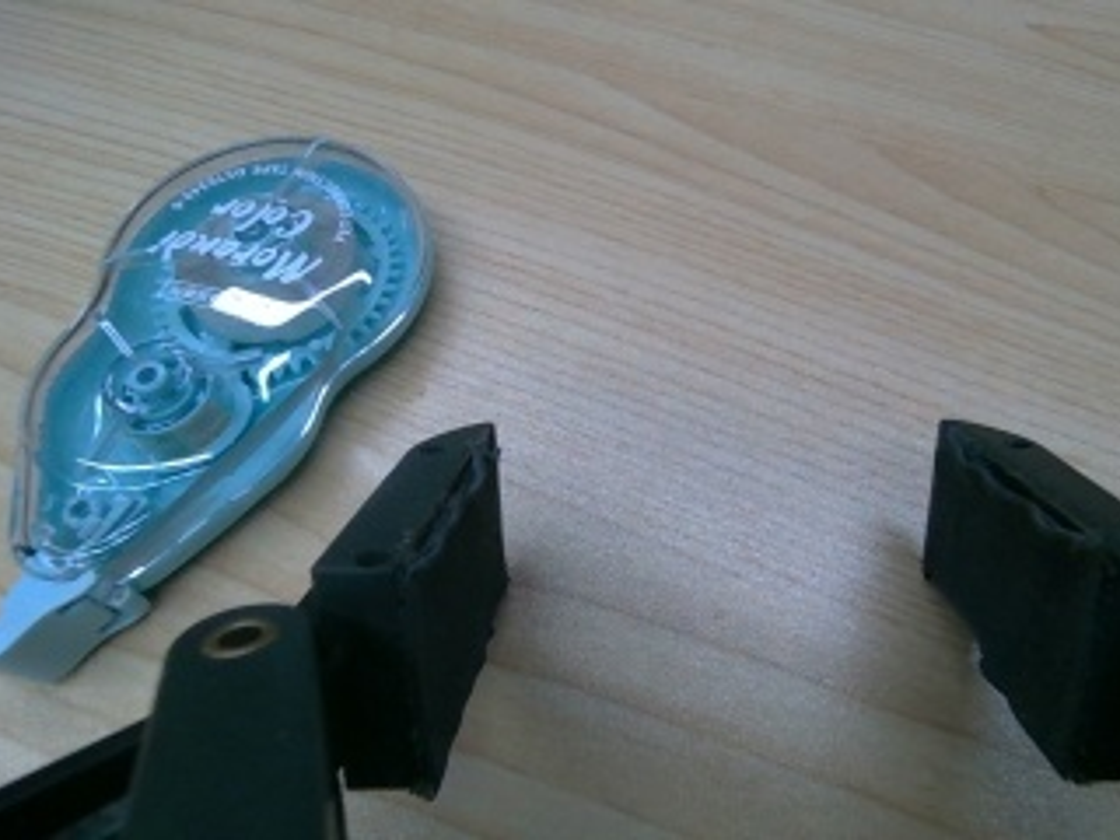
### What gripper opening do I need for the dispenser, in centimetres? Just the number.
4.0

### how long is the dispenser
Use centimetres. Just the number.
8.4

